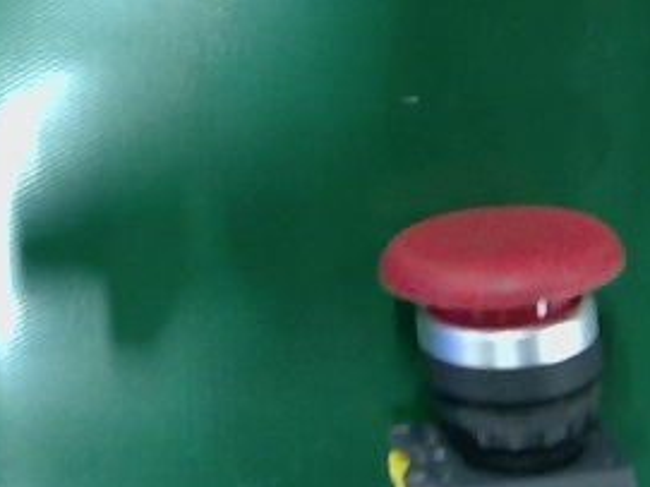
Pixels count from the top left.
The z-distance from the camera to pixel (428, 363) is 20.5 cm.
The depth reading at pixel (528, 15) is 19.4 cm.
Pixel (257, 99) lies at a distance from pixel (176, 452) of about 6.6 cm.
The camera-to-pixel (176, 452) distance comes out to 20.7 cm.
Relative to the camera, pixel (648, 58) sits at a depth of 19.7 cm.
